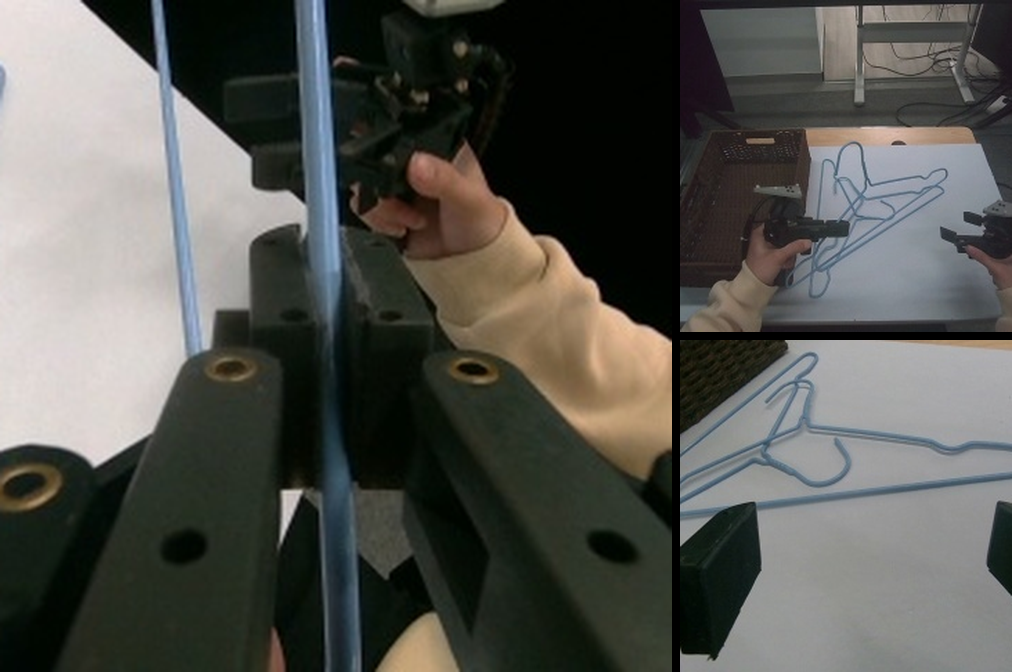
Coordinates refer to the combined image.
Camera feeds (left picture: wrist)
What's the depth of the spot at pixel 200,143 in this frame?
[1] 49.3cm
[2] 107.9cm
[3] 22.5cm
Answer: 1
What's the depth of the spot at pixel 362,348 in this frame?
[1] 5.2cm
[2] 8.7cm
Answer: 2
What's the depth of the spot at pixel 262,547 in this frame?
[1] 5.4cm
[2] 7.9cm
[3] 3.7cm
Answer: 1
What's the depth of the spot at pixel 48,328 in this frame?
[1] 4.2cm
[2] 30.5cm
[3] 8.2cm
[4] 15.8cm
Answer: 2
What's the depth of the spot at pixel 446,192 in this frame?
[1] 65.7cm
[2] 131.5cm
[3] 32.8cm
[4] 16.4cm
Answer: 3
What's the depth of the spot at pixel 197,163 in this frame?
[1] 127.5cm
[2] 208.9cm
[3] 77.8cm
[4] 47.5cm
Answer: 4
